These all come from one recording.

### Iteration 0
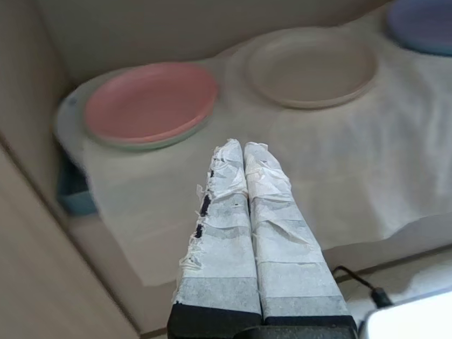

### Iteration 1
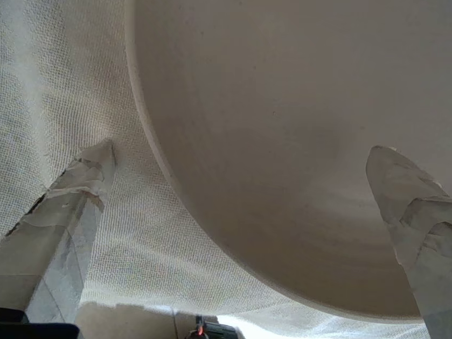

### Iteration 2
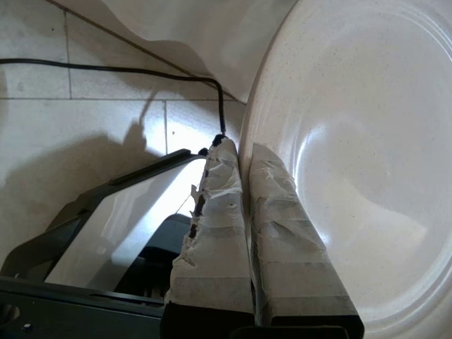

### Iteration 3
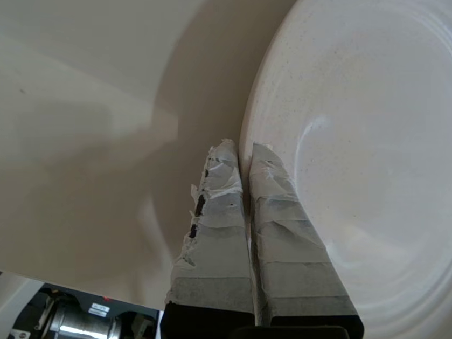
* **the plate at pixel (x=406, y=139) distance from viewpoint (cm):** 19.5
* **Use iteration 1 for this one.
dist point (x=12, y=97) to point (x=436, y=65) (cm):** 16.5
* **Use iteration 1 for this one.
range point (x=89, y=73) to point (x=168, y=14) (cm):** 3.4
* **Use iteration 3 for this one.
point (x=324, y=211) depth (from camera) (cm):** 17.9
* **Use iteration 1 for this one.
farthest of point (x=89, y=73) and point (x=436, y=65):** point (x=436, y=65)
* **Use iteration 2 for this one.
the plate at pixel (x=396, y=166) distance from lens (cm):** 18.3
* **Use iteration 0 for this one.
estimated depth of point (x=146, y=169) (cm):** 45.5
